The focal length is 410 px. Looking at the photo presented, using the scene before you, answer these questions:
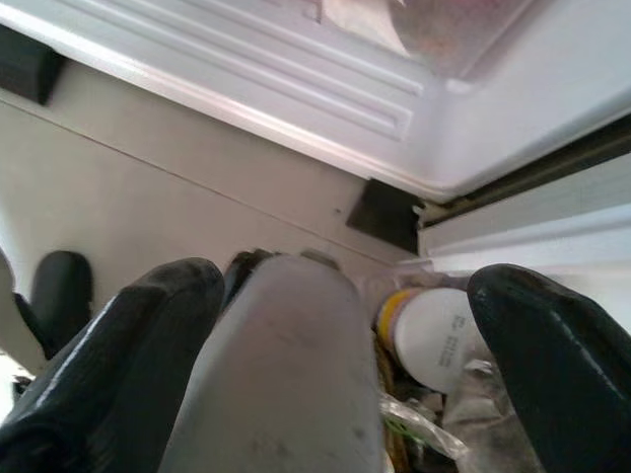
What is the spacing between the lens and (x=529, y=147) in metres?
0.28

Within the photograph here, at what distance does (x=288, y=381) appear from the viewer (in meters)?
0.10

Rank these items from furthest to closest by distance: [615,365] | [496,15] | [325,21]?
[325,21], [496,15], [615,365]

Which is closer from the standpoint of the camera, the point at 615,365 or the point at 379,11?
the point at 615,365

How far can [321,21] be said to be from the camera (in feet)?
1.50

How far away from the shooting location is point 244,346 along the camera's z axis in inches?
4.28

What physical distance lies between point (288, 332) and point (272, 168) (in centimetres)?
44.1

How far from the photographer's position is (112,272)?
1.774 ft

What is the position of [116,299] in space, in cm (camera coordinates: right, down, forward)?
(-3.5, 1.1, 7.2)

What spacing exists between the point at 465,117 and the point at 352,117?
0.12m

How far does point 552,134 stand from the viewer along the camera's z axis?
0.26 m

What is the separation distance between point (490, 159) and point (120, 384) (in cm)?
35.0

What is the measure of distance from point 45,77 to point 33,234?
0.688 feet

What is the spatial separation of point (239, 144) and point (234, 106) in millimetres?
77

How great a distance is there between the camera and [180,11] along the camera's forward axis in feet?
1.52

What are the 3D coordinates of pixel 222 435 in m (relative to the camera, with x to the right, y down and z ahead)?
(-0.019, 0.041, 0.084)

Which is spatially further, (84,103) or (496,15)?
(84,103)

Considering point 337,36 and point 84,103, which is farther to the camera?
point 84,103

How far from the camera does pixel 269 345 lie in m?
0.11

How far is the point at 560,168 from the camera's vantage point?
9.40 inches

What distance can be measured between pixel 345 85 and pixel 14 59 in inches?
17.04

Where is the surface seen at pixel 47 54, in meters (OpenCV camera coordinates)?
(-0.346, -0.236, 0.521)

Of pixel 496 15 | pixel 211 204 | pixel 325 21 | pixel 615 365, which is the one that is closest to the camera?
pixel 615 365
